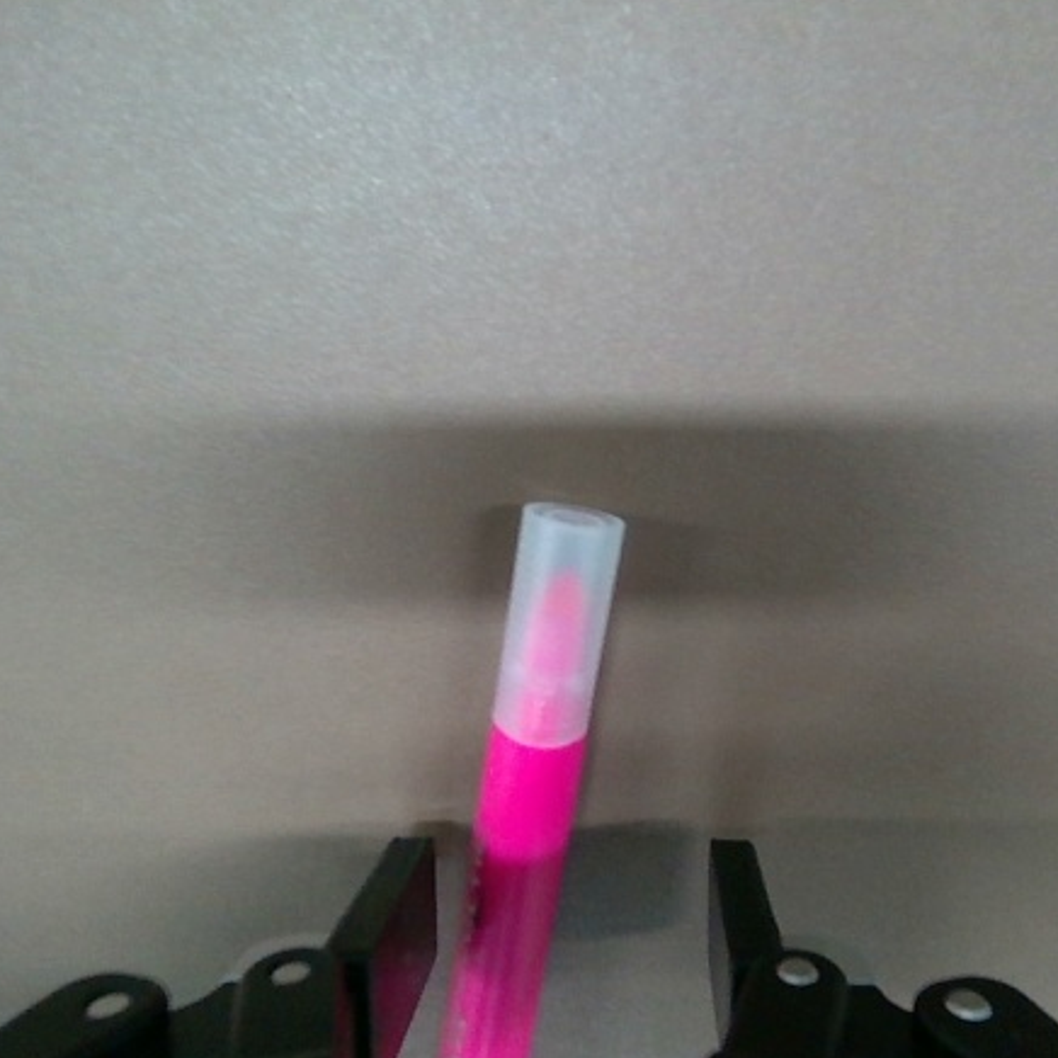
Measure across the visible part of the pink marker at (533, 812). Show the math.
Real size ≈ 1.5 cm
Endpoints: (479, 803), (573, 819)
Apparent size = √((573 − 479)² + (819 − 803)²) = 95 px
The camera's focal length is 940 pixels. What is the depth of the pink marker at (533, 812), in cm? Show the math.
Depth = focal length × real size ÷ apparent size = 940 × 1.5 ÷ 95 = 14.8 cm
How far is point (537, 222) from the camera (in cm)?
13.8
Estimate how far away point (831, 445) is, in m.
0.147
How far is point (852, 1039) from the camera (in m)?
0.109
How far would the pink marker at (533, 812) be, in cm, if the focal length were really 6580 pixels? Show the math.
Depth = focal length × real size ÷ apparent size = 6580 × 1.5 ÷ 95 = 103.9 cm
